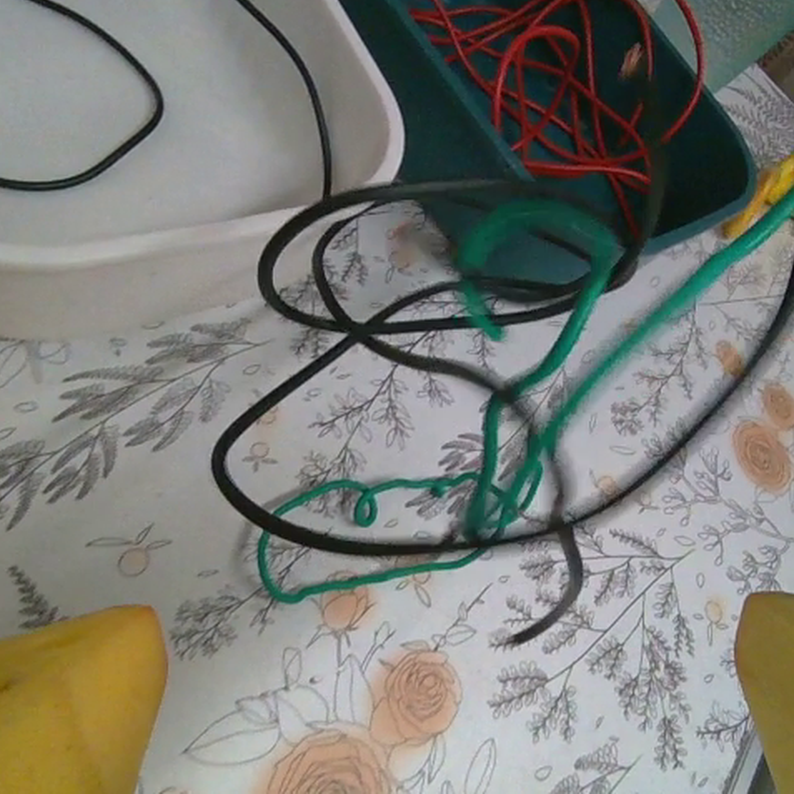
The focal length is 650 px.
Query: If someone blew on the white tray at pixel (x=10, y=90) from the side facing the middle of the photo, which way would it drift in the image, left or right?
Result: Left
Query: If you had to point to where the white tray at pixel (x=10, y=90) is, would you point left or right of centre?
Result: Left
